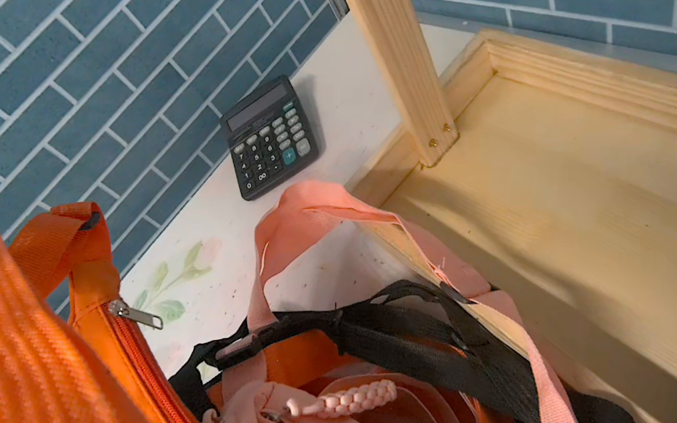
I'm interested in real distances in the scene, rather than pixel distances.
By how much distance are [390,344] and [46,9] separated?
0.522 metres

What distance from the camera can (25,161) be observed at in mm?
571

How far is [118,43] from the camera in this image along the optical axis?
0.587m

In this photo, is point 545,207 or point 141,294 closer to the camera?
point 545,207

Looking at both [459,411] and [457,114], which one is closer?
[459,411]

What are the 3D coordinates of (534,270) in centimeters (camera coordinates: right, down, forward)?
(16.4, 4.6, 37.3)

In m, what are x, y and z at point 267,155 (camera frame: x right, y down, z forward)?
(-0.092, -0.068, 0.598)

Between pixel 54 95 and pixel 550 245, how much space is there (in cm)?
58.3

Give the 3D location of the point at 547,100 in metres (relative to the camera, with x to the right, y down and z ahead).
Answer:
(0.209, -0.103, 0.448)

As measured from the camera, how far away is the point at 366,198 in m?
0.466

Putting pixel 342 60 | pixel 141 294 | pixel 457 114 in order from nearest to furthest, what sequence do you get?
pixel 457 114 < pixel 141 294 < pixel 342 60

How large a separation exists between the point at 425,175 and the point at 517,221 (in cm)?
10.9

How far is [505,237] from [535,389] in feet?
0.464

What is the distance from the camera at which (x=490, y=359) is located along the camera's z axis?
0.314 meters

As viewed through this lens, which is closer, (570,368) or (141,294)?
(570,368)

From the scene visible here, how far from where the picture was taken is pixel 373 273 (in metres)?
0.451

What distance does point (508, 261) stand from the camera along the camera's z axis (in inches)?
15.27

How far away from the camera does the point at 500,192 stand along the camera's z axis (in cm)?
42.4

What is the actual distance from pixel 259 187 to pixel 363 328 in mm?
275

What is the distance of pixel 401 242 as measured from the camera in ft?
1.242

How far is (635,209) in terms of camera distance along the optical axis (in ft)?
1.176

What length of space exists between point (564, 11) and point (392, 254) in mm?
310

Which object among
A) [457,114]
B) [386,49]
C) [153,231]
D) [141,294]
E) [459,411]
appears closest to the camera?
[459,411]
